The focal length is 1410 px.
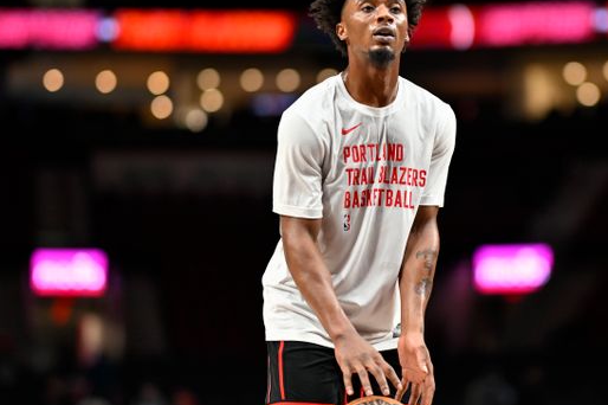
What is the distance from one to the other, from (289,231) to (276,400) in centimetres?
67

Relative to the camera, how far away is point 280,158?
5.36 m

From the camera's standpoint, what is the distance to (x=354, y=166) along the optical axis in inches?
213

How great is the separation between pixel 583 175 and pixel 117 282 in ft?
34.9

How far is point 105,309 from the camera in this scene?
1256 inches

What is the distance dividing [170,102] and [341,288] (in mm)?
35052

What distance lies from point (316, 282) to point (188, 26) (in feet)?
109

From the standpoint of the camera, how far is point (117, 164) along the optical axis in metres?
31.7

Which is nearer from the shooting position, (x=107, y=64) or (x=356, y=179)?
(x=356, y=179)

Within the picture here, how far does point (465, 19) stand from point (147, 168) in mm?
9982

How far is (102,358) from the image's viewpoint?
2509 cm

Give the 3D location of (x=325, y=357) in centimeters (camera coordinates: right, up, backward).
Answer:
(8, -60, -543)

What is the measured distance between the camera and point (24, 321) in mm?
30994

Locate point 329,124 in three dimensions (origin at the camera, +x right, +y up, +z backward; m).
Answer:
(0.10, 0.30, -5.36)

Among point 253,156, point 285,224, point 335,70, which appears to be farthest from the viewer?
point 335,70

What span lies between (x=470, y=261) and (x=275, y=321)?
84.1ft

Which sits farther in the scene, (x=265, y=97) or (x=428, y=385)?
(x=265, y=97)

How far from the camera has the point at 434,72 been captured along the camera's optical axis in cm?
3953

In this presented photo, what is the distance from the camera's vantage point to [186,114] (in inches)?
1549

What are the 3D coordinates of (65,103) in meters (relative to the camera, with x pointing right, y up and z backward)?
(-6.52, 2.70, -38.90)

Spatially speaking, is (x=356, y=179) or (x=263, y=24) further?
(x=263, y=24)

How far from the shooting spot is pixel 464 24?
120 feet

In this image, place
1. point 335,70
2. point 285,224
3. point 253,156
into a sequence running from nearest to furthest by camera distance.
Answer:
1. point 285,224
2. point 253,156
3. point 335,70
